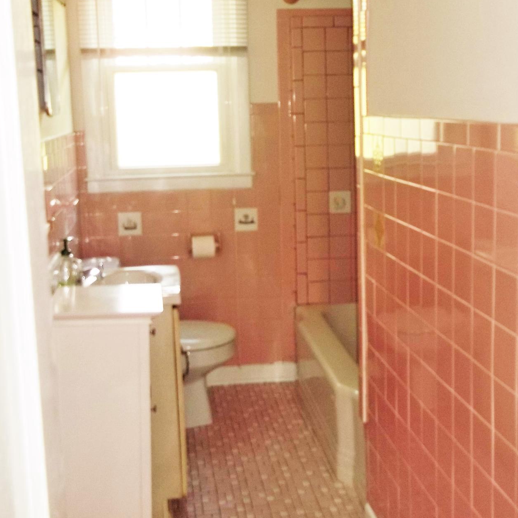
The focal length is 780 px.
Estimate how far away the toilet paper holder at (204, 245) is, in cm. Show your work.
Opposite edges: (191, 245), (218, 245)
True size ≈ 13.0 cm
Size in the image = 218 - 191 = 27 px
Distance from the camera = focal length × true size / size in the image = 780 × 13.0 / 27 = 375.6 cm
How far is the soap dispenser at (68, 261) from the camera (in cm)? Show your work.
Opposite edges: (68, 237), (70, 285)
True size ≈ 16.1 cm
Size in the image = √((70 - 68)² + (285 - 237)²) = 48 px
Distance from the camera = focal length × true size / size in the image = 780 × 16.1 / 48 = 261.6 cm
